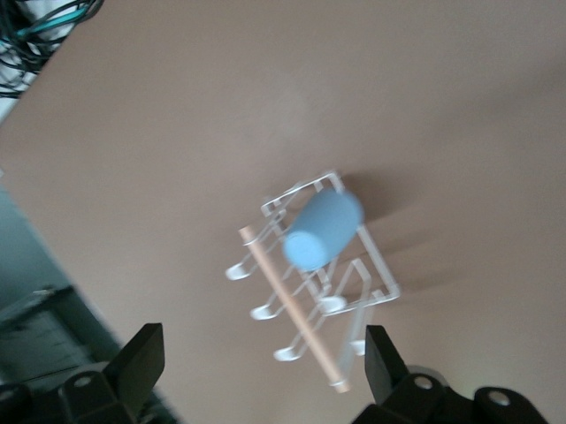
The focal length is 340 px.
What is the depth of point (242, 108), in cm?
51.7
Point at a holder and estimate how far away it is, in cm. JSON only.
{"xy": [309, 278], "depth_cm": 59.9}
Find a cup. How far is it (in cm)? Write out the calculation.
Position in the image: (323, 231)
Opposite edges: (300, 213), (345, 247)
Apparent span = √((345 − 300)² + (247 − 213)²) = 56 px
Physical span ≈ 6.7 cm
Distance = focal length × physical span / apparent span = 340 × 6.7 / 56 = 40.7 cm
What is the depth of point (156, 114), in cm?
57.6
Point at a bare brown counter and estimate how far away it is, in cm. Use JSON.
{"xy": [178, 132], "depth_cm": 57.6}
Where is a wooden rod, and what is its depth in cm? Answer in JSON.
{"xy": [292, 307], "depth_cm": 40.9}
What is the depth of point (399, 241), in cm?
51.7
